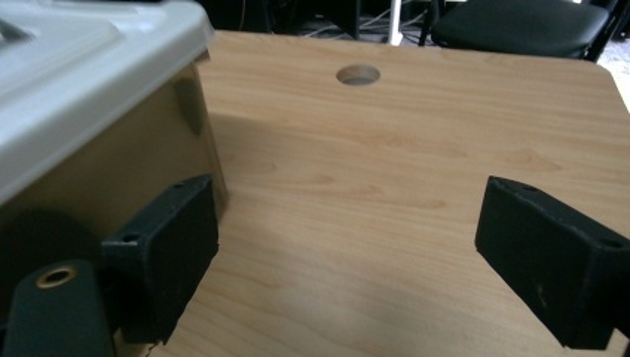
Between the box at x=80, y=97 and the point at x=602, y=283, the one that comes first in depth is the point at x=602, y=283.
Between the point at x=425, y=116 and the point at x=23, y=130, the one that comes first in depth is the point at x=23, y=130.
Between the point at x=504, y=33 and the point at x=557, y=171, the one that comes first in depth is the point at x=557, y=171.
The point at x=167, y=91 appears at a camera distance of 6.1in.
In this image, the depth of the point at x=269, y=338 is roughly 6.9in.
